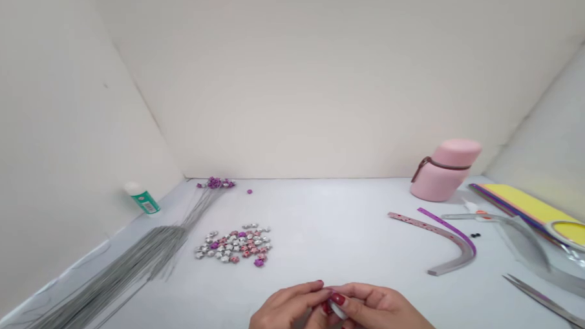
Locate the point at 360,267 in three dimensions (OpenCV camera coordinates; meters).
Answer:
(0.102, 0.206, 0.277)

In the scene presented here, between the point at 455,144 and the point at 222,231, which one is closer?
the point at 222,231

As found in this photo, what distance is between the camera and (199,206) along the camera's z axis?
41.9 centimetres

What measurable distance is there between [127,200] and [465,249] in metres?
0.642

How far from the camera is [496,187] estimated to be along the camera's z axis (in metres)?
0.686

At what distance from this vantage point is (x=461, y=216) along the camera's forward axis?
15.47 inches

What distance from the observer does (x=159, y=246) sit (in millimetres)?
307

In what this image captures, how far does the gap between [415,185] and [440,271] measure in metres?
0.245

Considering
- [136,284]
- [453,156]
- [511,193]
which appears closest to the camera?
[136,284]

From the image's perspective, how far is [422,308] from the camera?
0.227 meters

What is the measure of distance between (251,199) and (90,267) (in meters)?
0.305

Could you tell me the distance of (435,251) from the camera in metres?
0.307

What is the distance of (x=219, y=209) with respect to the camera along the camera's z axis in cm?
41.0

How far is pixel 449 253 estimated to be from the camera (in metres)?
0.304

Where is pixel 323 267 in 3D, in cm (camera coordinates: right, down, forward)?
(4.6, 20.7, 27.8)

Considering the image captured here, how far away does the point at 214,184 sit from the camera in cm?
50.0

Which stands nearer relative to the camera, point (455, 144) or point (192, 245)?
point (192, 245)

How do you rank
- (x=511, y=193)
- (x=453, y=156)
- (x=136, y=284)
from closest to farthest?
(x=136, y=284) → (x=453, y=156) → (x=511, y=193)

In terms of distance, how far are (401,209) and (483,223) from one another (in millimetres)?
138

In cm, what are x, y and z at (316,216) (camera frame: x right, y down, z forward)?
(4.8, 14.1, 39.0)

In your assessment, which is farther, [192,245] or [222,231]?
[222,231]

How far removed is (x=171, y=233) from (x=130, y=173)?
20.4 cm

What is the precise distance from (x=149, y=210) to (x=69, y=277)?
0.169m
